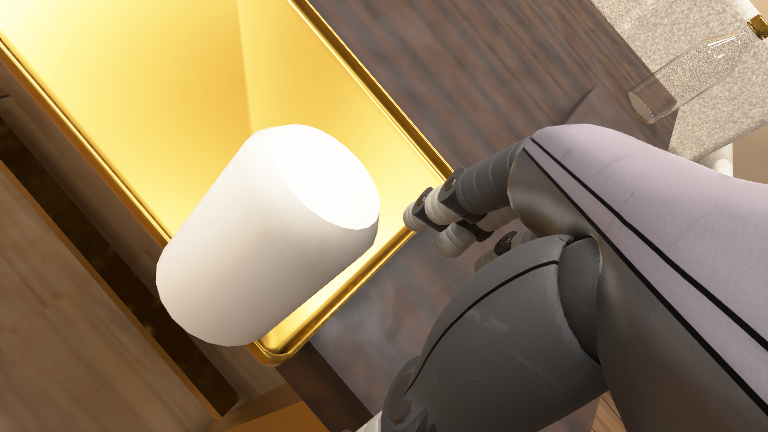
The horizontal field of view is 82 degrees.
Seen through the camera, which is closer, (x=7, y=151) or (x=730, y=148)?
(x=7, y=151)

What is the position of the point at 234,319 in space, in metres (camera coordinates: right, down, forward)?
(-0.063, 0.044, 0.187)

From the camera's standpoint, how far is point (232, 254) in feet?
0.545

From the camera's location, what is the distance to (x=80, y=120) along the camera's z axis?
0.231 m

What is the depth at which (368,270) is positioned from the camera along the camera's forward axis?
10.94 inches

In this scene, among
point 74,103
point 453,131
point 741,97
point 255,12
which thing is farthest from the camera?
point 741,97

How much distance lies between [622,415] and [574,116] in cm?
51.6

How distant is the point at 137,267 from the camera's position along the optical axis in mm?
930

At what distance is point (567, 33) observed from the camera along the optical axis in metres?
0.735

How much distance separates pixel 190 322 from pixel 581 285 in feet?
0.560

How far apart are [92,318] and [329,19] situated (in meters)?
0.774

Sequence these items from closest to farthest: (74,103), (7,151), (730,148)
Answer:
(74,103)
(7,151)
(730,148)

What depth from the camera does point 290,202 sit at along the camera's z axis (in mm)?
154

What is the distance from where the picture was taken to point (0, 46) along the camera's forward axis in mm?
216

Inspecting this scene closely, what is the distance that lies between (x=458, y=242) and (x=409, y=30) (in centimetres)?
33.2

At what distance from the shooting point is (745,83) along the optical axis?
1.489 meters

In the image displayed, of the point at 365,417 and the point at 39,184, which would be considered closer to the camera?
the point at 365,417

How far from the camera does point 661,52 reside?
157.6cm

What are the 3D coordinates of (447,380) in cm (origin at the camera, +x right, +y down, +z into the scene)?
(1.2, 3.1, 8.4)

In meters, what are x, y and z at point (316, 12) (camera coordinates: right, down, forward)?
(-0.056, -0.168, 0.366)

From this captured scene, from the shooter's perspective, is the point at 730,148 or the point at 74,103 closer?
the point at 74,103

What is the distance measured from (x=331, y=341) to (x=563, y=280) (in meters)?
0.199

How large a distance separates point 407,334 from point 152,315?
573 mm
